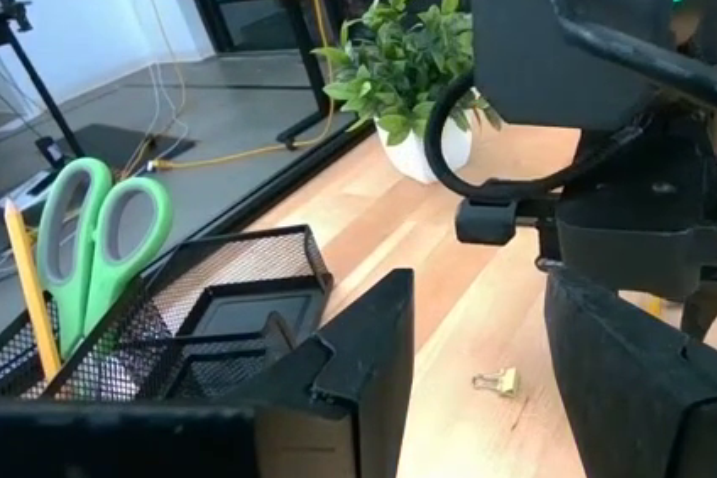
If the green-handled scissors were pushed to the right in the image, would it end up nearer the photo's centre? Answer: yes
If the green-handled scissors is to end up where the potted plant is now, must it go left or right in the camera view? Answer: right
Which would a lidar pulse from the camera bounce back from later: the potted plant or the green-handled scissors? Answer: the potted plant
